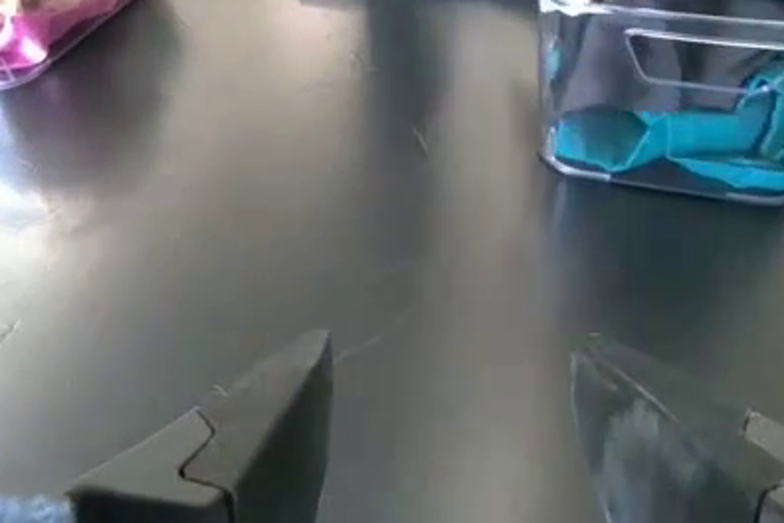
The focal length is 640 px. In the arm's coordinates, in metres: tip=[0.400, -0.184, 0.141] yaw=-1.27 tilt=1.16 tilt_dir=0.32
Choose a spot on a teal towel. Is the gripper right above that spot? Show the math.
Teal towel: at (693, 139)
Spot straight below the gripper: below the picture
Gap right in the picture ~ 0.134 m
Gap up in the picture ~ 0.210 m
Picture right, in the arm's axes = (cos(yaw), sin(yaw)) = (cos(-1.27), sin(-1.27)) = (0.296, -0.955)
Picture up, in the arm's axes = (-sin(yaw), cos(yaw)) = (0.955, 0.296)
Move = gap right * picture right + gap up * picture up = 0.134 * (0.296, -0.955) + 0.210 * (0.955, 0.296) = (0.240, -0.066) m
Goal = tip + move = (0.400, -0.184) + (0.240, -0.066) = (0.640, -0.250) m
Distance to move = sqrt(0.240**2 + (-0.066)**2) = 0.249 m
Lined up (within 0.02 m)? 0.249 >= 0.02, so no
